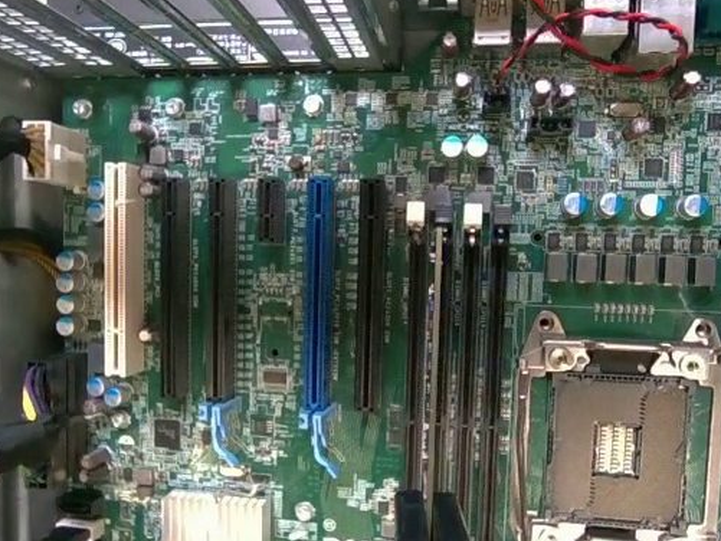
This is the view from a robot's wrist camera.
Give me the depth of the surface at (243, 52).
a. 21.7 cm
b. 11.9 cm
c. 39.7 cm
a. 21.7 cm

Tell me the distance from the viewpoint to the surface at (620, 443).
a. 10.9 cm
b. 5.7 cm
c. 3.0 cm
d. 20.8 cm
d. 20.8 cm

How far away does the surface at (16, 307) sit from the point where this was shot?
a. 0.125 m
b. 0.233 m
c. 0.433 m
b. 0.233 m

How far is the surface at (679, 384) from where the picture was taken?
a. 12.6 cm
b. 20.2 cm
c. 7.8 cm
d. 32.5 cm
b. 20.2 cm

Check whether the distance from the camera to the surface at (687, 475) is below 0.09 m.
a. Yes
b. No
b. No

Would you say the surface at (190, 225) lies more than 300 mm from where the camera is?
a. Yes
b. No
b. No

